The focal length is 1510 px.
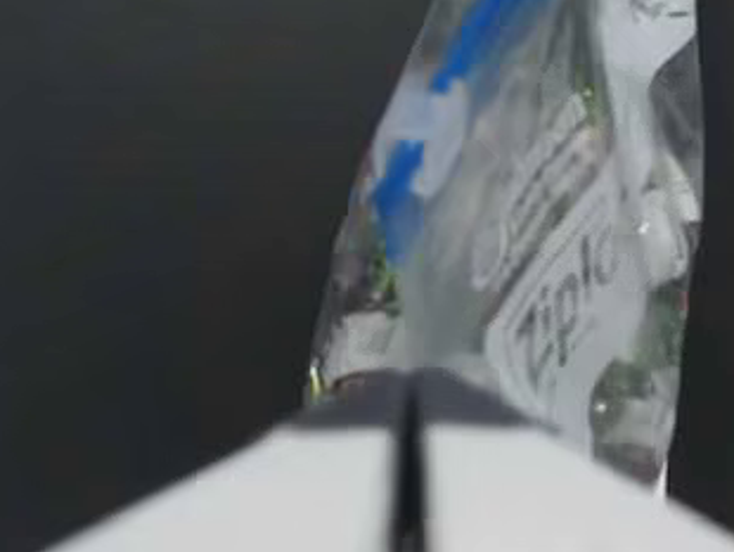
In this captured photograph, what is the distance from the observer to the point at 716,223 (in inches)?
14.64

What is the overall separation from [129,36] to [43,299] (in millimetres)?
94

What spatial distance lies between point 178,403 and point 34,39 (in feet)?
0.43

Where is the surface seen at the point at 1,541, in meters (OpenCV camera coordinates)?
(-0.075, 0.055, 0.311)

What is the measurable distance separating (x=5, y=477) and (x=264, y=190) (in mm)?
99

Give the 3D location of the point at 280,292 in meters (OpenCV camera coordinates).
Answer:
(-0.020, 0.004, 0.354)

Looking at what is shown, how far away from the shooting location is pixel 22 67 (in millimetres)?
405

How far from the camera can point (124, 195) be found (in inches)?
14.74

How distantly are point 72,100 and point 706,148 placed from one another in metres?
0.17

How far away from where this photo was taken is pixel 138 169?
0.38 meters

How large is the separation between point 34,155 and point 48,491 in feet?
0.33

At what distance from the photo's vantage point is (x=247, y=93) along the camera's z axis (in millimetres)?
399

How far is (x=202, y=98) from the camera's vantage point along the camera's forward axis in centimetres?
39.8

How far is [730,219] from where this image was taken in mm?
373

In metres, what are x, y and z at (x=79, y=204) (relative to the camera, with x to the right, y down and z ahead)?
(-0.070, -0.017, 0.372)

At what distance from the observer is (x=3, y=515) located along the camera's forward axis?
0.31 m

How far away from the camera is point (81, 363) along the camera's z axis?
1.118 ft

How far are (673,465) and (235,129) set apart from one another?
14.3 centimetres
